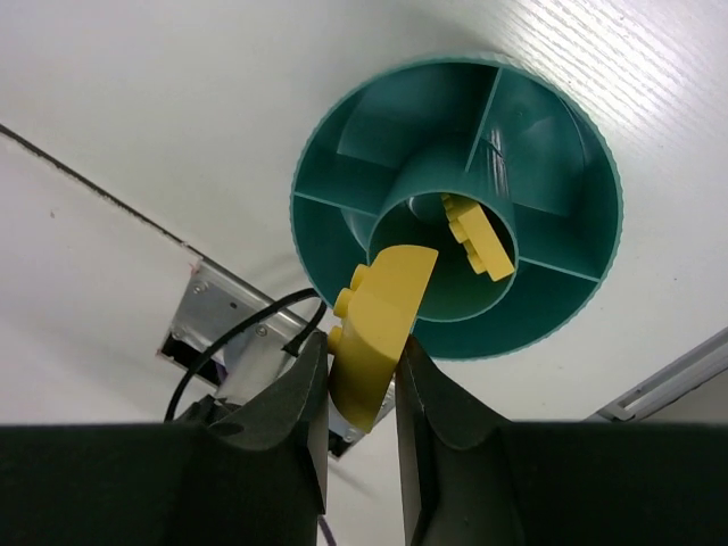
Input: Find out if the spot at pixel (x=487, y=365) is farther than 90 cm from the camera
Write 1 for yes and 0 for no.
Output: 0
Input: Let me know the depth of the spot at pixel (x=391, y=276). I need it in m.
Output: 0.147 m
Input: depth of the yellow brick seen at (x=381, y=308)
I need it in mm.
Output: 139 mm
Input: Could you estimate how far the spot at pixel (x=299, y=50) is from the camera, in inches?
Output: 10.4 in
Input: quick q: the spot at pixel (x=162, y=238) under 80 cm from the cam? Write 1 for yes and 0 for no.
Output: 1
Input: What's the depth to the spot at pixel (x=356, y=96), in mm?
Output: 223 mm
